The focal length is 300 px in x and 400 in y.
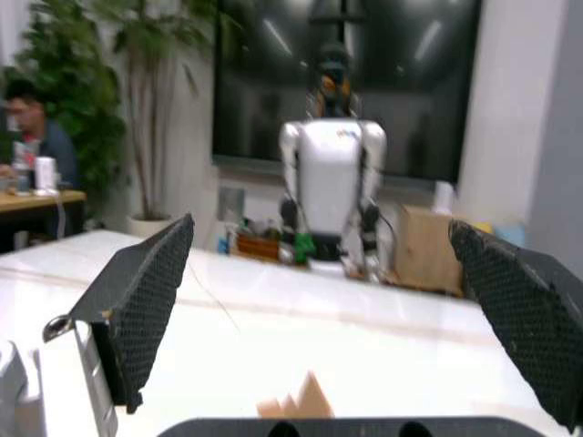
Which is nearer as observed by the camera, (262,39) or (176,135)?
(262,39)

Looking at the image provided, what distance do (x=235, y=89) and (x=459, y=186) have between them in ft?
5.84

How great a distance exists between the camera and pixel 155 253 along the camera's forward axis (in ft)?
0.29

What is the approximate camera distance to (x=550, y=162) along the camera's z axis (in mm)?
1301

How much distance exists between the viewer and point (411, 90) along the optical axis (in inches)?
81.51

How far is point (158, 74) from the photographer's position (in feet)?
8.15

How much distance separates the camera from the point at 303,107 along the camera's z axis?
2.25 meters

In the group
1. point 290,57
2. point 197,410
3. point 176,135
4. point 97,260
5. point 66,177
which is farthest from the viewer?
point 176,135

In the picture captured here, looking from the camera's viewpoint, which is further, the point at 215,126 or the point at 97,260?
the point at 215,126

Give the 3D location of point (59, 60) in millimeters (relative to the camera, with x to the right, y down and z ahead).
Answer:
(-1800, -945, 2288)

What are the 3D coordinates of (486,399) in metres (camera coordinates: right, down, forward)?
(0.333, 0.225, 0.496)

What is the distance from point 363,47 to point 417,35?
360mm

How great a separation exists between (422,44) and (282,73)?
1003 millimetres

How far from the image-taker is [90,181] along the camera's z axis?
249.2cm

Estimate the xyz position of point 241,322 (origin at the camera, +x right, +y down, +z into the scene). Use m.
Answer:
(-0.103, 0.163, 0.634)

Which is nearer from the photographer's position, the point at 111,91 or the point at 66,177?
the point at 66,177

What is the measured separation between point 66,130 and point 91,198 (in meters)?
0.53

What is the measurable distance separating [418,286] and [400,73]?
112.2 cm

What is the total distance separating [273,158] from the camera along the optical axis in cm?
240.1

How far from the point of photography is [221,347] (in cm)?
55.0

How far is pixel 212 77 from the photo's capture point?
8.117 ft

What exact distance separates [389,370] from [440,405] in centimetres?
9.0

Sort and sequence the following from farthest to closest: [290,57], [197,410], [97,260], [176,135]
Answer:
[176,135] → [290,57] → [97,260] → [197,410]
